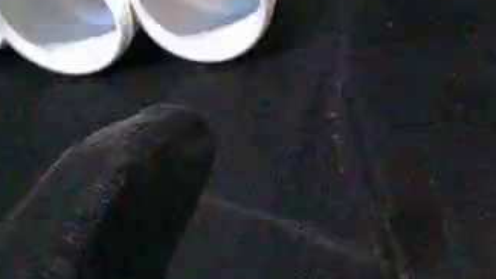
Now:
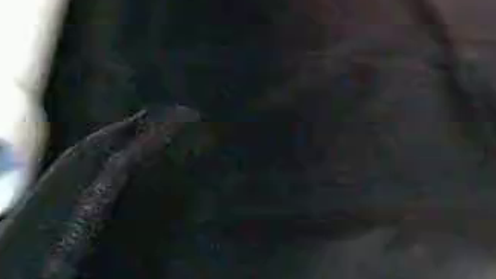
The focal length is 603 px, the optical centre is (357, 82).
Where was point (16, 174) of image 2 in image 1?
[256, 15]
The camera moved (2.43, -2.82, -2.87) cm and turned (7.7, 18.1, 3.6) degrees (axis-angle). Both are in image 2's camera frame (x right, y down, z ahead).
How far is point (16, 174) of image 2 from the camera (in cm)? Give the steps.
Match in image 1: (256, 15)
Lens distortion: too large to triangulate
Depth ≈ 24.4 cm
